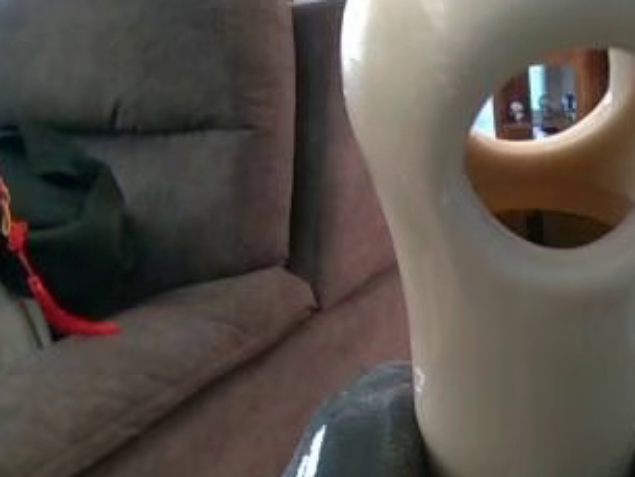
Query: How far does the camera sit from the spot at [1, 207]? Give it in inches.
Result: 35.5 in.
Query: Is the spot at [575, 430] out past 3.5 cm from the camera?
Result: Yes.
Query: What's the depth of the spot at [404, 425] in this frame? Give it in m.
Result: 0.076 m.
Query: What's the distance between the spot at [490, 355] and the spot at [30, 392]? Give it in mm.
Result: 884 mm.
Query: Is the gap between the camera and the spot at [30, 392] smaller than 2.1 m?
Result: Yes.
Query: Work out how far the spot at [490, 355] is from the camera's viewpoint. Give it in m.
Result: 0.065 m.
